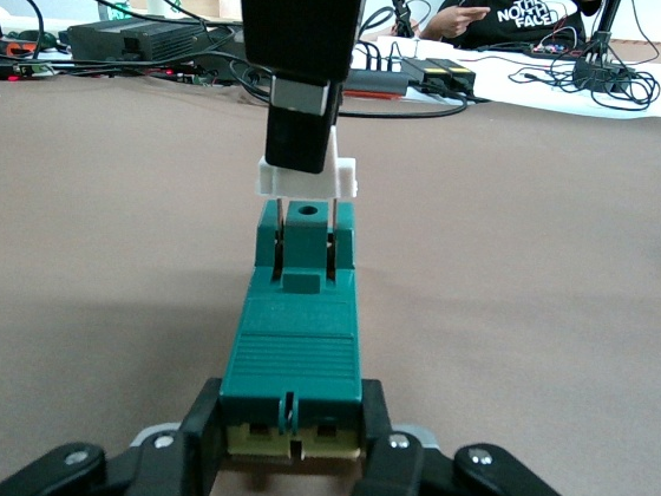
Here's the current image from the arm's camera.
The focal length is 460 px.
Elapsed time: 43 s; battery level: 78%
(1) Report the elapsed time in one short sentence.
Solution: The elapsed time is 43 s.
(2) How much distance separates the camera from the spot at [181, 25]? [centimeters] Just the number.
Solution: 72.7
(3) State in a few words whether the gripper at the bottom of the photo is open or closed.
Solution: Closed on an object
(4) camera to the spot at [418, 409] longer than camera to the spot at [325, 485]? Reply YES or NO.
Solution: YES
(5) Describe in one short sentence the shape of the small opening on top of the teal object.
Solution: The small opening is round.
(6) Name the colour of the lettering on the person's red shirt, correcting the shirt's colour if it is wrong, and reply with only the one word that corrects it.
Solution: Black
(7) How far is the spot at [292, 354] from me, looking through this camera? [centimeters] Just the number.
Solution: 14.9
